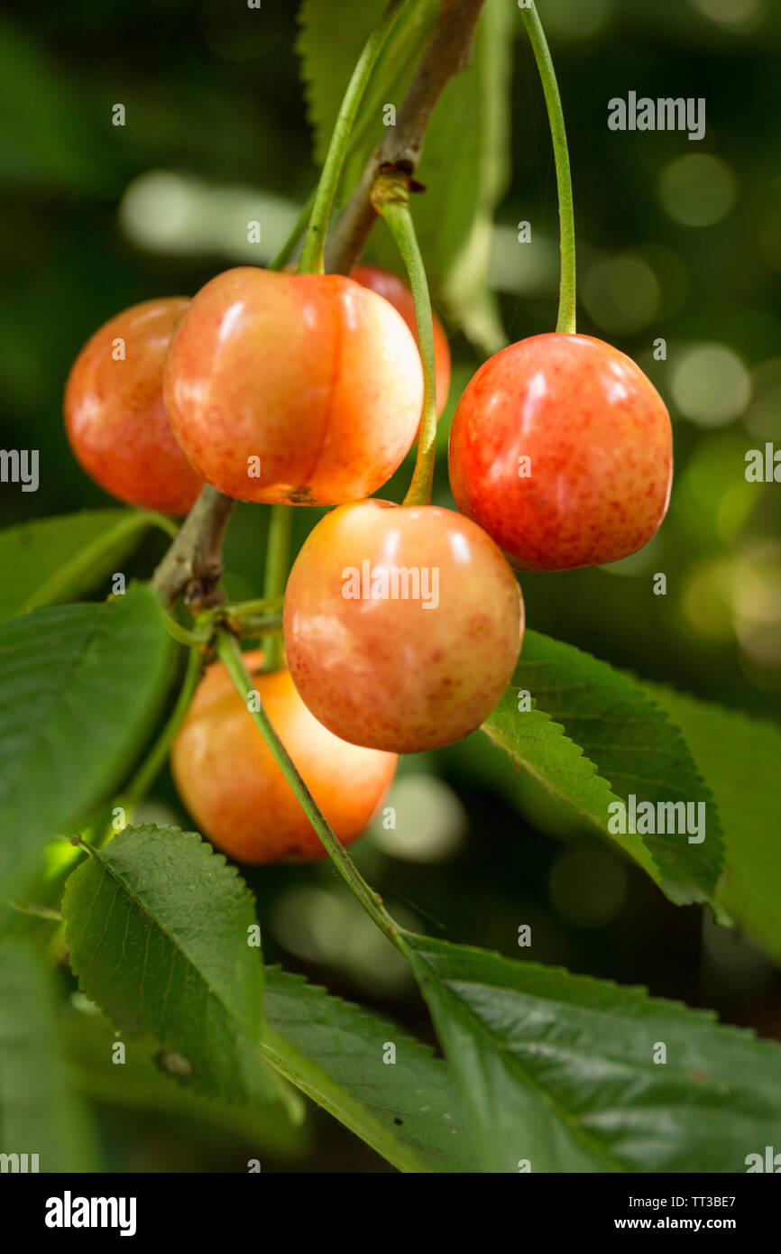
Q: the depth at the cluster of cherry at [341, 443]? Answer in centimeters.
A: 15
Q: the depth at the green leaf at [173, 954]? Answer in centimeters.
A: 16
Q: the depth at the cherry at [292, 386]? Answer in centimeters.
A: 14
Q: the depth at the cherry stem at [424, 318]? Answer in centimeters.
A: 15
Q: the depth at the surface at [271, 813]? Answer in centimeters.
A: 19
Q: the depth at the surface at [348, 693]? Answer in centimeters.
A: 14
